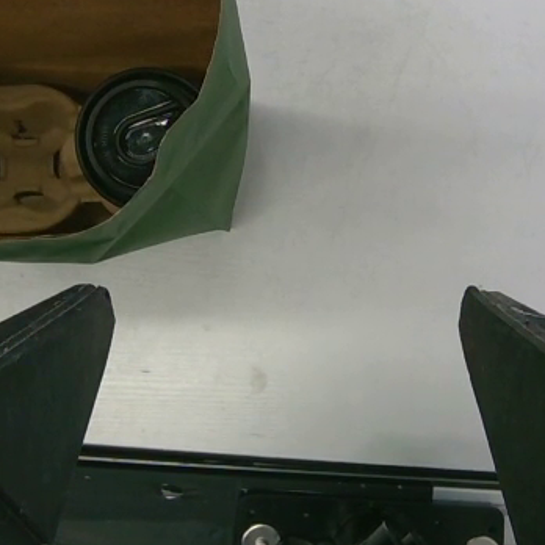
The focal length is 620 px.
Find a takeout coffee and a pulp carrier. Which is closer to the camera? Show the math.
Takeout coffee: pixel (135, 135), depth: about 36.4 cm
Pulp carrier: pixel (7, 162), depth: about 47.7 cm
Compare the depths: 36.4 < 47.7
Closer: takeout coffee
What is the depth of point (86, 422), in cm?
12.8
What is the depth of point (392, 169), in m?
0.49
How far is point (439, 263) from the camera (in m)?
0.49
